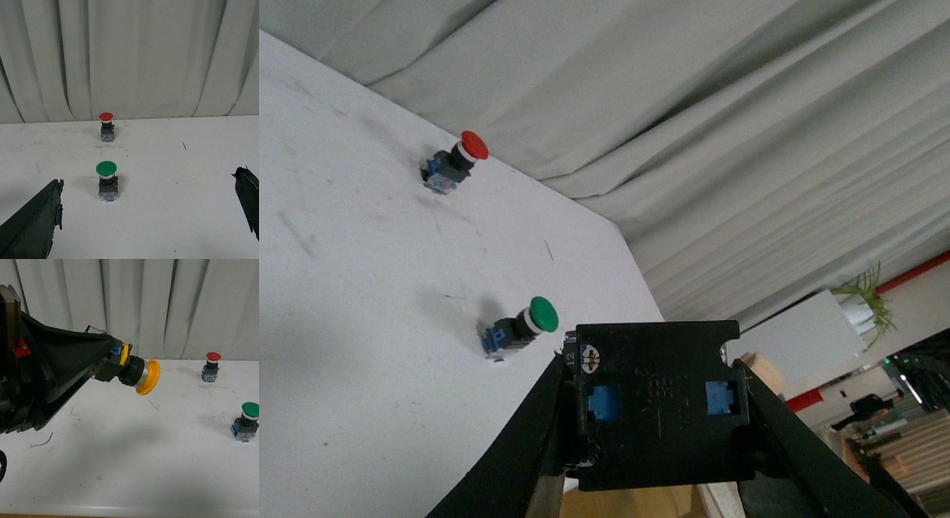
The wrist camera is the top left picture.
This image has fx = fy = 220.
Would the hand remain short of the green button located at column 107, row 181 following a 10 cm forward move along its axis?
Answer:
yep
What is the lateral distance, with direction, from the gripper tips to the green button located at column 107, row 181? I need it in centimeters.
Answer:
Roughly 3.8 cm to the left for the green button located at column 107, row 181.
